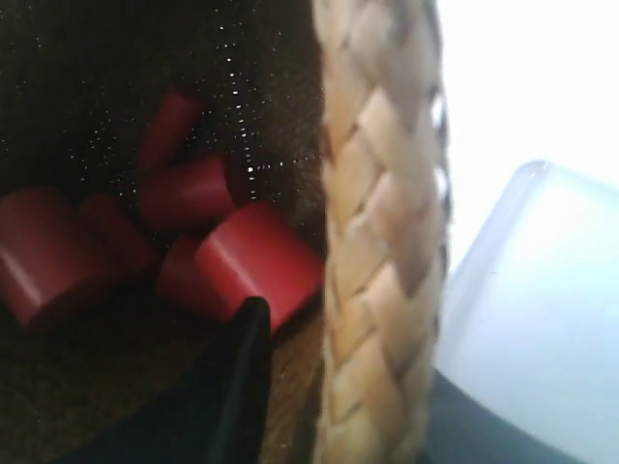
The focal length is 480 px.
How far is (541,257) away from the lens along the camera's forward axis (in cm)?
36.3

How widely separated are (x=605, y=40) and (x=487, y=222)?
0.228m

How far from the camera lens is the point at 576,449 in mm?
305

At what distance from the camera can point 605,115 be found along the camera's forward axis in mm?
413

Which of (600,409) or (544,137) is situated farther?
(544,137)

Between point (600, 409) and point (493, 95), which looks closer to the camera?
point (600, 409)

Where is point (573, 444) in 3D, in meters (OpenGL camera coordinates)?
(0.169, -0.149, -0.306)

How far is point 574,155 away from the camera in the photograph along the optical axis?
1.311ft

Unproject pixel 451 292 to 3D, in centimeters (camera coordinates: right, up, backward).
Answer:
(10.7, -6.1, -35.8)

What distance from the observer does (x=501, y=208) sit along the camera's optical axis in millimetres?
385

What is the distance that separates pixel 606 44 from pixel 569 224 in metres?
0.196

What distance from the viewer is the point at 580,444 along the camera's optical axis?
30.5 cm

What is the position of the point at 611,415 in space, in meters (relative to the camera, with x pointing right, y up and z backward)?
(0.197, -0.133, -0.311)

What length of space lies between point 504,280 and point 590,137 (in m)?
0.153

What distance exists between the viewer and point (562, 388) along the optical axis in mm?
322

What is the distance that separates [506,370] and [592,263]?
107 mm

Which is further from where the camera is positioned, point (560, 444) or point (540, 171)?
point (540, 171)

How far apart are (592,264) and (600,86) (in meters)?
0.173

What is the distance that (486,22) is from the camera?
0.472m

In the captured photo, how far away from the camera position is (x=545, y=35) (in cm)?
45.9

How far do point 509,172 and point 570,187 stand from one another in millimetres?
47
